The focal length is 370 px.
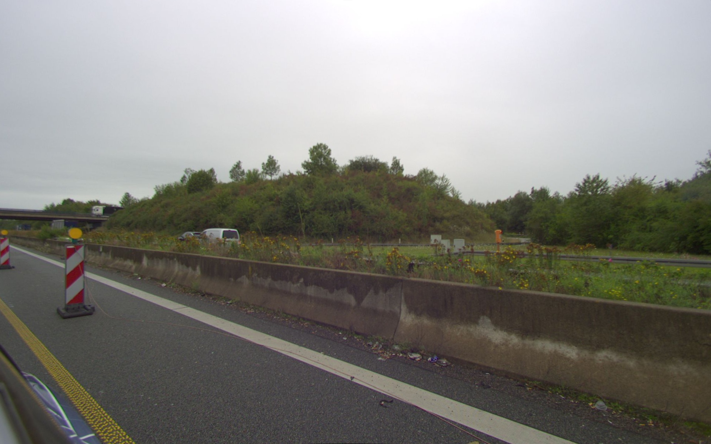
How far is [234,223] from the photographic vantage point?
202 feet

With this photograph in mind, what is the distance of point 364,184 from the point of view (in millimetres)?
72046

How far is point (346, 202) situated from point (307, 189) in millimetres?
10447

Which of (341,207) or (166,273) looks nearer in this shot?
(166,273)

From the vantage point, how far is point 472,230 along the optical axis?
65799mm

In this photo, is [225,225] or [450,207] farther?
[450,207]

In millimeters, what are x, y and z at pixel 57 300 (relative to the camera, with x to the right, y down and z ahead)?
(-6202, 1651, 7828)

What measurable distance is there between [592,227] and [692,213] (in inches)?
524

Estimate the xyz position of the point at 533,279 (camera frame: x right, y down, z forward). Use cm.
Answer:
(243, 76, 491)

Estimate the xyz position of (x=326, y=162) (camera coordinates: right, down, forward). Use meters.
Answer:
(-4.82, -11.67, 75.86)

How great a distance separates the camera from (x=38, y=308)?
22.6 ft

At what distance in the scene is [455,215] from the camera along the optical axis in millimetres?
66644

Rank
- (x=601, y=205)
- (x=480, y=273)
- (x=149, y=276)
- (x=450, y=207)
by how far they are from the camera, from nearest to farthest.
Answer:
1. (x=480, y=273)
2. (x=149, y=276)
3. (x=601, y=205)
4. (x=450, y=207)

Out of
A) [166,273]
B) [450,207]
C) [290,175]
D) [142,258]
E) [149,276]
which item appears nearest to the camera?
[166,273]

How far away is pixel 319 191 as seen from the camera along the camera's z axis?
60774 mm

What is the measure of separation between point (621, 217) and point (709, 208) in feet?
29.1

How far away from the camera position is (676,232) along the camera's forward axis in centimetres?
2748

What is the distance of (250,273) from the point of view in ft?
23.3

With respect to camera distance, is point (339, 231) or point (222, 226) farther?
point (222, 226)

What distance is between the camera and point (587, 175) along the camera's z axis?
38.0 metres

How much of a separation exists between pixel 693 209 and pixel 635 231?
5.23m

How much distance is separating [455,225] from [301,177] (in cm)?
3209

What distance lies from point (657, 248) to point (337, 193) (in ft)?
155
